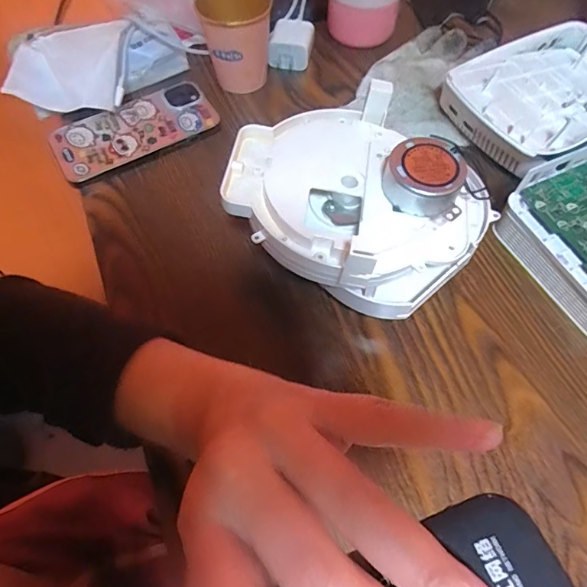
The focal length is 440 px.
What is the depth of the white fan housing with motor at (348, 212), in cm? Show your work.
Opposite edges: (243, 126), (422, 305)
Physical span ≈ 17.7 cm
Span in pixels = √((422 - 243)² + (305 - 126)²) = 253 px
Distance from the camera = focal length · physical span / span in pixels = 440 · 17.7 / 253 = 30.8 cm
